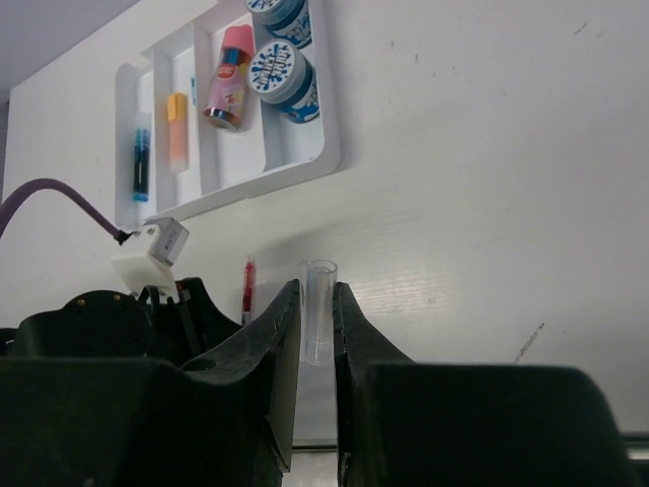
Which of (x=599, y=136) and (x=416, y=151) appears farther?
(x=416, y=151)

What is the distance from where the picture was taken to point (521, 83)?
0.365 m

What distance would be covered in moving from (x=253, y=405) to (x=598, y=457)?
45mm

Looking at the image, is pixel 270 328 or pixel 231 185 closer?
pixel 270 328

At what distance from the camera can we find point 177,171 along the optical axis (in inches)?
21.55

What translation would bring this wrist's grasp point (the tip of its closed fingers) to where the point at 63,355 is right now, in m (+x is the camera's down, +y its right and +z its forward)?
(0.046, -0.148, 0.075)

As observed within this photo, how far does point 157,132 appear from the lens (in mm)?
547

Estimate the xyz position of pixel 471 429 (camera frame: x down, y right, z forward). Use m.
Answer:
(0.015, 0.011, 0.031)

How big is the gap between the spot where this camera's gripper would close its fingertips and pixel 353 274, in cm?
26.4

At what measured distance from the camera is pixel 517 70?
36.9 centimetres

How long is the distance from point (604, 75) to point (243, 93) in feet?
1.242

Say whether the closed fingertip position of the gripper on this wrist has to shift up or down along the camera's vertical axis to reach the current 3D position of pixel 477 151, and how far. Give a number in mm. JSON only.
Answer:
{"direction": "up", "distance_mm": 103}

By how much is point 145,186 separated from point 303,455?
0.422 metres

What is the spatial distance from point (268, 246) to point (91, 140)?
42.4 centimetres

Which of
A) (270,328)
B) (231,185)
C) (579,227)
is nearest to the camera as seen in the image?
(270,328)

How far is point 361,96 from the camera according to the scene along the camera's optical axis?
0.441 metres

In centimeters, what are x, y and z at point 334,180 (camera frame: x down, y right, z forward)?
(-6.7, 0.1, 44.0)

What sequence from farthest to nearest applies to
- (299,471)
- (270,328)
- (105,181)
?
1. (105,181)
2. (299,471)
3. (270,328)

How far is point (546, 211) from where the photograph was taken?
1.115 ft

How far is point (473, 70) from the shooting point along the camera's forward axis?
388 millimetres

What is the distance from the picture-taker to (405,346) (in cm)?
37.6

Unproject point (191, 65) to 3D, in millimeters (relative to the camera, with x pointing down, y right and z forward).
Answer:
(-255, -207, 575)

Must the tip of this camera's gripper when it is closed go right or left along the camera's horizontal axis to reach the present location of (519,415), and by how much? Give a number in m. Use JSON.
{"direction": "right", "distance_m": 0.021}

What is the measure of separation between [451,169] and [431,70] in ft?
0.365

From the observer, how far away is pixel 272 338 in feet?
0.299

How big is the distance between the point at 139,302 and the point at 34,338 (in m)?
0.061

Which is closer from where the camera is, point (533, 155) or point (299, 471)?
point (533, 155)
